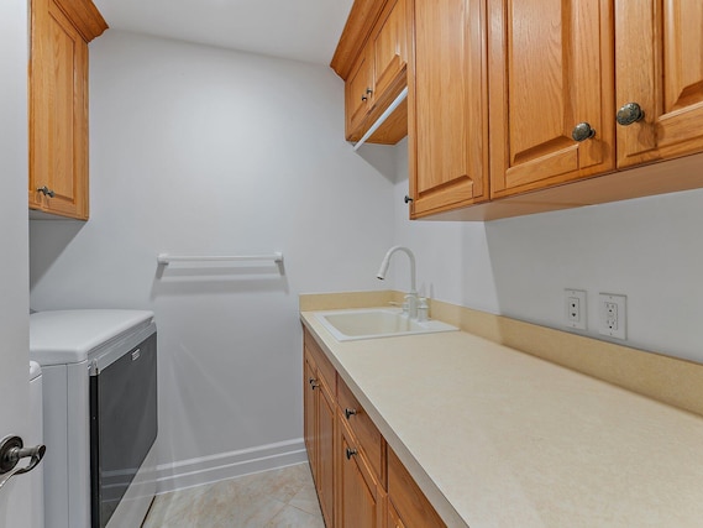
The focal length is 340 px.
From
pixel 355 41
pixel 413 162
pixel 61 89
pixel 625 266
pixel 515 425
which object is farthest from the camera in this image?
pixel 355 41

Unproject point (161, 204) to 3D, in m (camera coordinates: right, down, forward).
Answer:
(-1.00, -0.31, 1.83)

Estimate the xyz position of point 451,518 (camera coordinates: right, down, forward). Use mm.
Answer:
(134, 340, 450)

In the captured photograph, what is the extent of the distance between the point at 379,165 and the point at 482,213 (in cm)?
118

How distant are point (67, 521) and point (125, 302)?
38.5 inches

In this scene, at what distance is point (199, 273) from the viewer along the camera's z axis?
1890 mm

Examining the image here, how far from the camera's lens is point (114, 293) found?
5.78 feet

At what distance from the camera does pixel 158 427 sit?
72.2 inches

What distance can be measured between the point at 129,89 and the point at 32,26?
493mm

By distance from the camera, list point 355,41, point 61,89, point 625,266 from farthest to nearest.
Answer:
point 355,41 → point 61,89 → point 625,266

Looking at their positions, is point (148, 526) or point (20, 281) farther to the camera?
point (148, 526)

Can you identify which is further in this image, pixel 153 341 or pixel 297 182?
pixel 297 182

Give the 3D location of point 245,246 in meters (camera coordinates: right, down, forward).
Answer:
(-0.60, -0.10, 1.96)

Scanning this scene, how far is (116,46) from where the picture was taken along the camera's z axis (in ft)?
5.81

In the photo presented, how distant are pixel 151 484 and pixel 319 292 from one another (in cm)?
124

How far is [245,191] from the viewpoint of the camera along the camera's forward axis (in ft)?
6.41

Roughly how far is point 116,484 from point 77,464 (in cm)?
26

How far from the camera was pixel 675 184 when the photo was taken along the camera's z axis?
68cm

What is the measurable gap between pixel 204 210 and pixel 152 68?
2.54ft

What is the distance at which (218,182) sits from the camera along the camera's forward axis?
1913mm

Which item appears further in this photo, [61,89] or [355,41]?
[355,41]

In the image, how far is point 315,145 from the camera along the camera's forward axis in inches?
81.6

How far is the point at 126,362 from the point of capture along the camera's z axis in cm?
135
